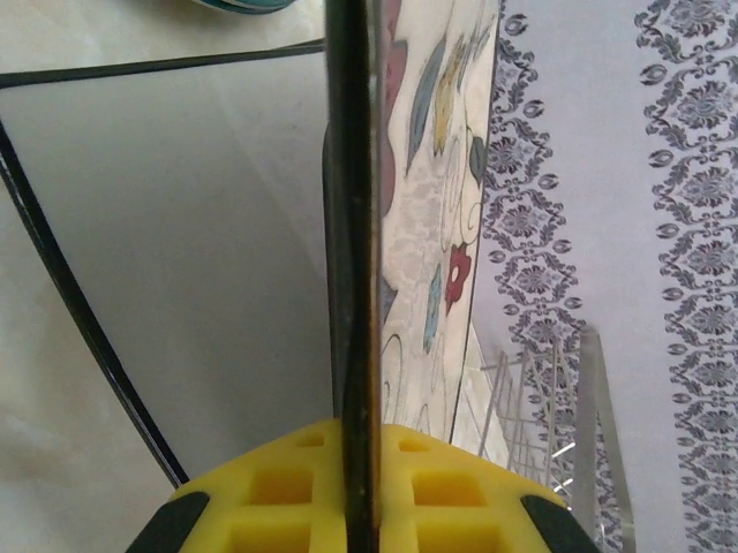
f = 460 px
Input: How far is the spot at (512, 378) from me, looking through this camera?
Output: The depth is 483 mm.
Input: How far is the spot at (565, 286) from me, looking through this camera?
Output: The depth is 407 mm.
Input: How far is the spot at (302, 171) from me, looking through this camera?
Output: The depth is 246 mm.
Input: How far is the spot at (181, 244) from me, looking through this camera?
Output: The depth is 174 mm.
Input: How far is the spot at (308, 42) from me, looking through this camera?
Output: The depth is 264 mm.
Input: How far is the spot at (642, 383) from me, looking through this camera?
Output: The depth is 430 mm.
